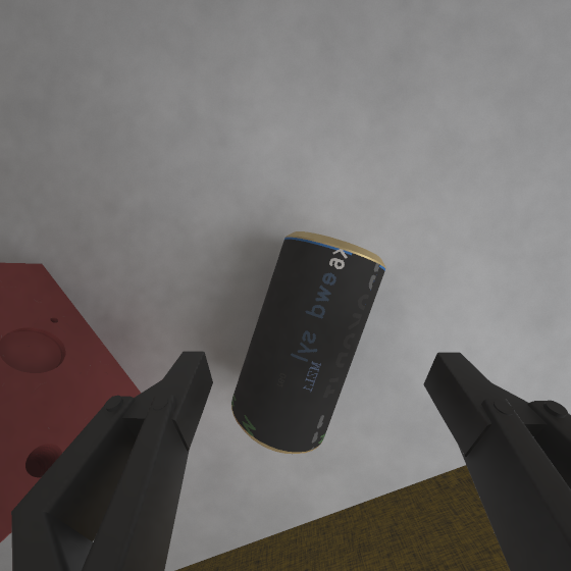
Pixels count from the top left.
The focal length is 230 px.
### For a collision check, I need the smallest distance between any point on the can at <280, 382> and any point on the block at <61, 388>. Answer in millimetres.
Around 84 millimetres.

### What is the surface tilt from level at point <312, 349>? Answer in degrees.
Around 2°.

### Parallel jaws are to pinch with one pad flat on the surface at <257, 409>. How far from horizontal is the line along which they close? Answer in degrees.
Around 61°.

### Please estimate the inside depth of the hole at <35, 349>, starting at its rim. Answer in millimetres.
Around 4 millimetres.

